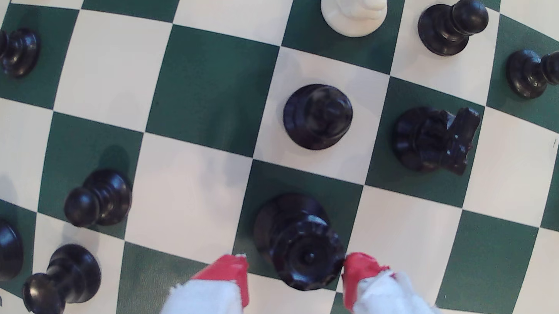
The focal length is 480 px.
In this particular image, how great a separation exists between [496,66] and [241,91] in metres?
0.090

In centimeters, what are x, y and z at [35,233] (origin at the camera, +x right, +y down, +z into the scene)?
(-9.2, 2.8, 15.4)

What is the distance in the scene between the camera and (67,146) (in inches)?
5.97

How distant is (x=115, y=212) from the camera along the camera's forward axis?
0.479ft

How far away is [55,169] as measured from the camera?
15.2 centimetres

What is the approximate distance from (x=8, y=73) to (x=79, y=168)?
47 mm

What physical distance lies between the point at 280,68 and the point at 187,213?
0.185 ft

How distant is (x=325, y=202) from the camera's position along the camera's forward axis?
15.4cm

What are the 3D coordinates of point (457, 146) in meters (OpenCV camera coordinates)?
(0.046, -0.003, 0.116)

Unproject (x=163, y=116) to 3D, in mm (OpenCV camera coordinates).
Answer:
(-38, -13, 151)

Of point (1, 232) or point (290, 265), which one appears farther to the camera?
point (1, 232)

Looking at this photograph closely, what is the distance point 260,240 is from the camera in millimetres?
147

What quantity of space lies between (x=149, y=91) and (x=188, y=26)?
2.5 centimetres

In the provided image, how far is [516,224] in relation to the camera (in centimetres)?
15.6

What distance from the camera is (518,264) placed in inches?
6.19

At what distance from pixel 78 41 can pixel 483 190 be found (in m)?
0.153

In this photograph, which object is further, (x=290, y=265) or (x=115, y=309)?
(x=115, y=309)

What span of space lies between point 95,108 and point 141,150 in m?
0.023

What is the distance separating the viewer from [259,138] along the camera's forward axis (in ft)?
0.500

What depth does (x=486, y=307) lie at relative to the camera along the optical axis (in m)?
0.158
